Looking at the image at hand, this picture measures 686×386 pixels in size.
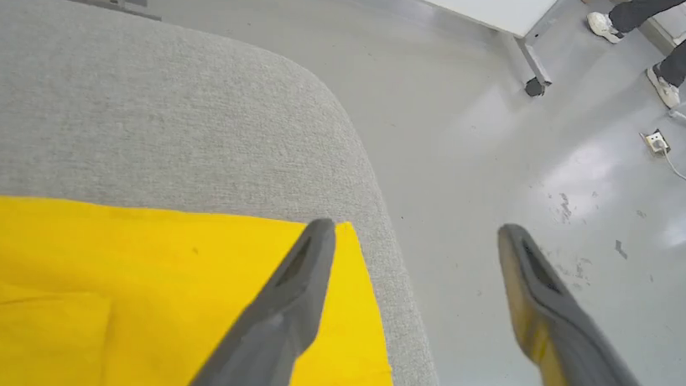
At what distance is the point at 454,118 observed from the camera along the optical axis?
1076 millimetres

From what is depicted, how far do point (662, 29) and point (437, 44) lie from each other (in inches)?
81.63

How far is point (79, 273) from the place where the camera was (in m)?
0.16

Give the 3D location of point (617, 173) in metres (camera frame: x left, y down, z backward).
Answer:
(-0.964, -0.069, -1.346)

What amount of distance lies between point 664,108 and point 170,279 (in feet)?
8.06

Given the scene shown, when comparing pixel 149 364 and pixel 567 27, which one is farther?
pixel 567 27

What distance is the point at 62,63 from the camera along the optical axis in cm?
24.9

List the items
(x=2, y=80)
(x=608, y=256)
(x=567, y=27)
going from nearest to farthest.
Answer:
(x=2, y=80) < (x=608, y=256) < (x=567, y=27)

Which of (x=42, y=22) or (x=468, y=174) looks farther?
(x=468, y=174)

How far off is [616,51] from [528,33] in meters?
1.09

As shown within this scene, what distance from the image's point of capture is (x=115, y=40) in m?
0.28

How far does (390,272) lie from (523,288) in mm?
204

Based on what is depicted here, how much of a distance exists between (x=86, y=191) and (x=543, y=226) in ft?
3.39

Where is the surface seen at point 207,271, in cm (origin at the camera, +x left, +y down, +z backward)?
(5.9, 3.5, -19.3)

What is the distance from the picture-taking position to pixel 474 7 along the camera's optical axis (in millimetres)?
1146

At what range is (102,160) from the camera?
0.742 feet

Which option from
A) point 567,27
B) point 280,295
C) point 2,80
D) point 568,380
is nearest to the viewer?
point 568,380

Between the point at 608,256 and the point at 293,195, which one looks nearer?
the point at 293,195

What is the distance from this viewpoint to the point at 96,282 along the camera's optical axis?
0.16 m

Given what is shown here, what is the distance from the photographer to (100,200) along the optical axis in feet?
0.70

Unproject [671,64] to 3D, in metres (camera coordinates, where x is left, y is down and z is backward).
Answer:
(-1.611, -0.637, -1.836)

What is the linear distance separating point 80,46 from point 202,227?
144 millimetres

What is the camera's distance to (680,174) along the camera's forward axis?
1.59 metres
